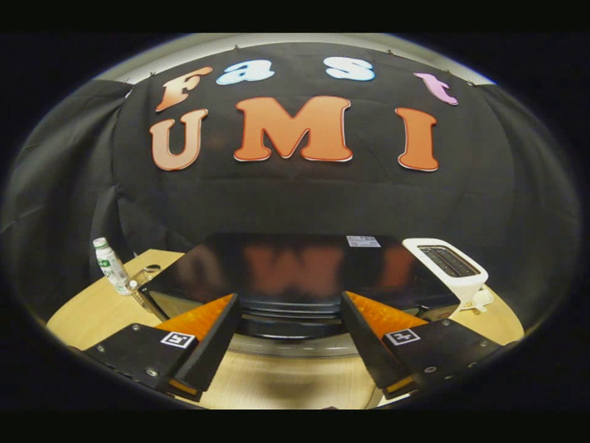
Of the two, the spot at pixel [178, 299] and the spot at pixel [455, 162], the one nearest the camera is the spot at pixel [178, 299].
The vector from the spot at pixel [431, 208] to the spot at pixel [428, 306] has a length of 0.616 meters.
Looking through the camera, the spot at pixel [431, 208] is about 0.613 meters away.
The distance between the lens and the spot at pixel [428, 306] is 0.143 meters.
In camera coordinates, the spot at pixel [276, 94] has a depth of 0.546 meters.
